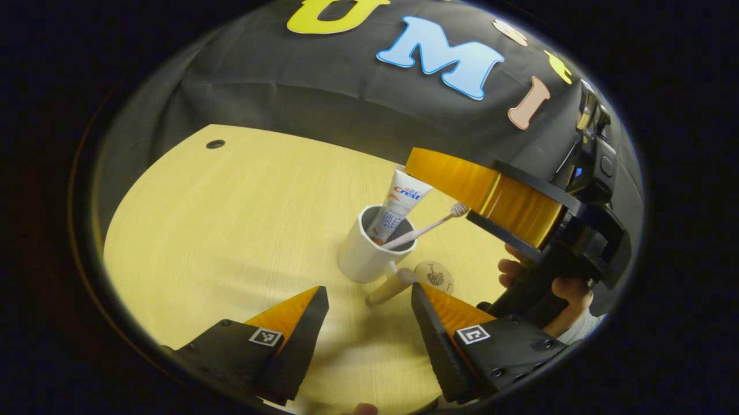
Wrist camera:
### Now find how far the white cup at (370, 253) is from the wooden desktop at (242, 219). Use cm.
23.5 centimetres.

### Now find how far the small round wooden coaster at (435, 276) is from the spot at pixel (458, 294). Use cm.
7.8 centimetres.

### Now find how far the spot at pixel (309, 287) is from the spot at pixel (313, 101). Use cm.
61.3 centimetres.

### Now find how far the spot at pixel (430, 241) is from the spot at pixel (317, 204). Use cm.
27.8 centimetres.

### Now find how far the spot at pixel (402, 144) is from the spot at pixel (461, 129). Use cm.
24.6 centimetres.

### What distance separates the wooden desktop at (242, 219) from the camera, in cm?
27.3 centimetres.

### In this photo, does the small round wooden coaster at (435, 276) lie less than 20 centimetres from the point the shot was taken from?
No.

